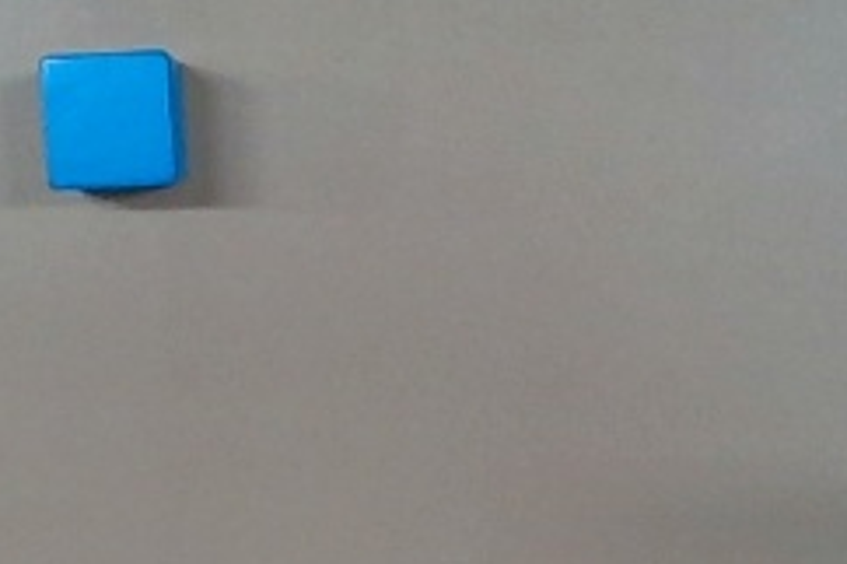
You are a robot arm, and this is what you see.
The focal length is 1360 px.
[INFO] grip width for the blue block seen at (110, 103): 2.0 in.
[INFO] the blue block seen at (110, 103) z distance from camera: 20.0 in.
